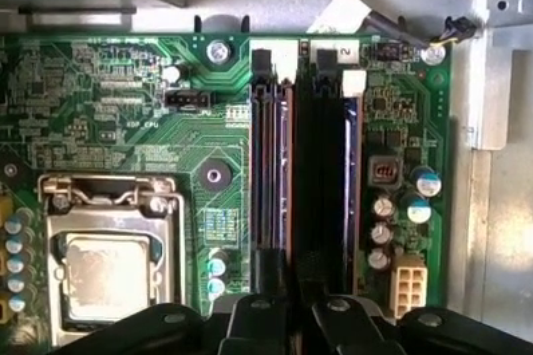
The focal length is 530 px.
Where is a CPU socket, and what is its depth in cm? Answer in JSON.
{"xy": [114, 227], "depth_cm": 18.7}
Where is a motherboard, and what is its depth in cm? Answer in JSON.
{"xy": [22, 190], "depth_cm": 19.3}
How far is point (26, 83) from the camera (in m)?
0.189
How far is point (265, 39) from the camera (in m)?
0.179
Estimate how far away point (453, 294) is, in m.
0.197
